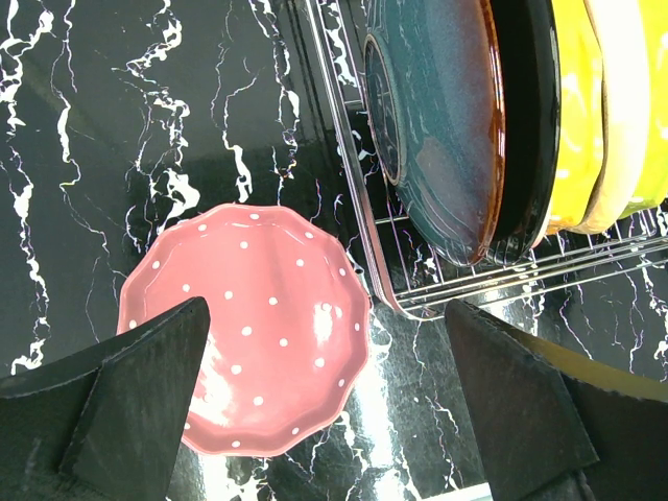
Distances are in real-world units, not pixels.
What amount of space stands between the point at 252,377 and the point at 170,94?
25.5 cm

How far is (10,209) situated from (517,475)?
39.2 centimetres

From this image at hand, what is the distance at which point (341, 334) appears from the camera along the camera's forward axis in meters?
0.338

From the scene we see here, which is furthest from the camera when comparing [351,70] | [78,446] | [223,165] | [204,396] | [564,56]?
[351,70]

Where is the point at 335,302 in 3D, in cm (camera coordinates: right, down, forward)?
(0.0, 4.0, 34.1)

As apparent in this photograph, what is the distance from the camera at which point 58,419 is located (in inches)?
2.58

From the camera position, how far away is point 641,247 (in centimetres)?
40.6

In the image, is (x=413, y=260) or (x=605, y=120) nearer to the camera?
(x=605, y=120)

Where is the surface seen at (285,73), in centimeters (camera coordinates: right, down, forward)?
(-4.7, -16.8, 37.7)

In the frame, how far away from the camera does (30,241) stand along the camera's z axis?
12.75 inches

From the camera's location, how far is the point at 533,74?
0.160 metres

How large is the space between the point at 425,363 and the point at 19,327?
330mm

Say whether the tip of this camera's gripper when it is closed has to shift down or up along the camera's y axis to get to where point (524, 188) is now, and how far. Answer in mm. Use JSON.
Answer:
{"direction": "up", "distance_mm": 50}

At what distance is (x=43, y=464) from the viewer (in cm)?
6.4

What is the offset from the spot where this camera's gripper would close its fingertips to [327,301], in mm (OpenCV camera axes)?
(-5, 20, 192)

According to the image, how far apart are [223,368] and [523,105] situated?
0.274 metres

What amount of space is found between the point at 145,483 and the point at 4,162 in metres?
0.349

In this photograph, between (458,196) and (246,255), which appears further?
(246,255)

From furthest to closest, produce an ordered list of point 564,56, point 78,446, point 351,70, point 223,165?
point 351,70
point 223,165
point 564,56
point 78,446

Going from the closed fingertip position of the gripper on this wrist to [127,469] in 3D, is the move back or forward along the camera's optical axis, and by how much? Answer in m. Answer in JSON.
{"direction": "back", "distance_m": 0.061}

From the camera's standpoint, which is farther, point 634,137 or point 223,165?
point 223,165

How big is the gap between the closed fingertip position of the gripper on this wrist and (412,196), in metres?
0.122

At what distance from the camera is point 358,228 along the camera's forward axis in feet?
1.198

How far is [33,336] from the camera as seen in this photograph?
12.38 inches

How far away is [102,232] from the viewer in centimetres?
33.3

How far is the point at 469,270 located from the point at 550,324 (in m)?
0.094

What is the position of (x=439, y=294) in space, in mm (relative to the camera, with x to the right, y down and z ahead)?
(93, 36, 365)
